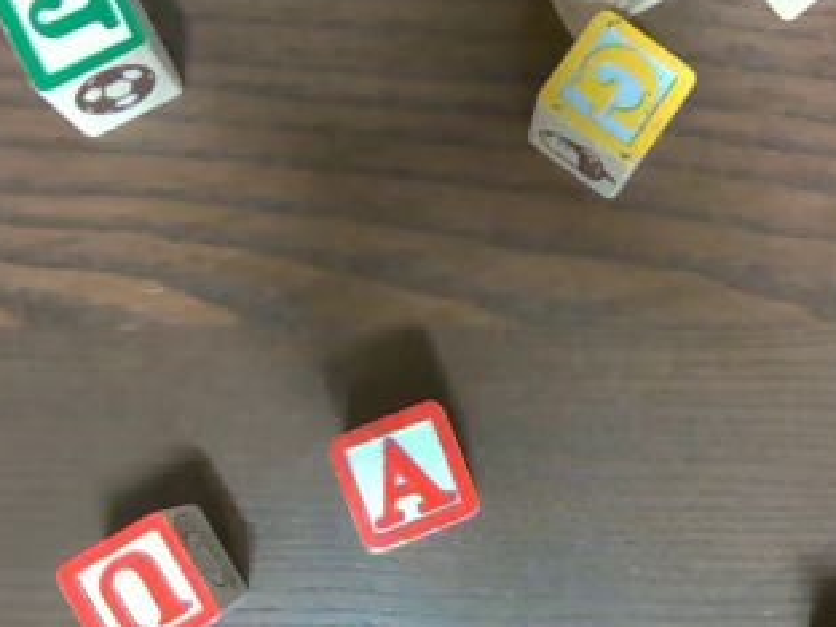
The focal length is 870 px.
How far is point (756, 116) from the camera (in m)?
0.250
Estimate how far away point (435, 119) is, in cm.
24.6
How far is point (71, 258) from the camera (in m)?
0.240
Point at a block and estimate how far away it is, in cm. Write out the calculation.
Location: (71, 14)
Opposite edges: (26, 72), (142, 10)
Span in pixels = sqrt((142 - 26)^2 + (72 - 10)^2) = 132 px
Real span ≈ 3.2 cm
Depth = focal length * real span / span in pixels = 870 * 3.2 / 132 = 21.1 cm
